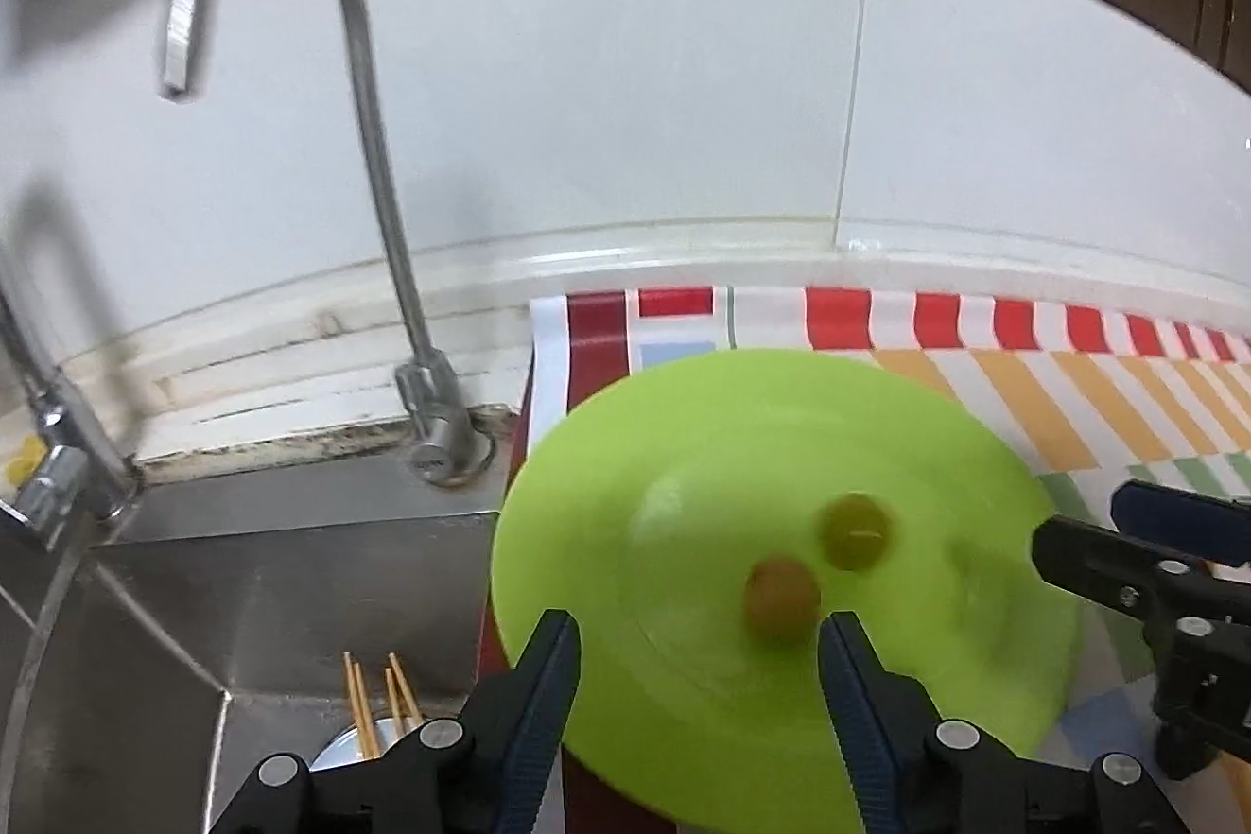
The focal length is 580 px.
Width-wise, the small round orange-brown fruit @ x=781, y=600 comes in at 2.4 centimetres.
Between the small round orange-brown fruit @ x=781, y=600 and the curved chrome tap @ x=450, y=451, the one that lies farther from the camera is the curved chrome tap.
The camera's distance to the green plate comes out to 22.1 centimetres.
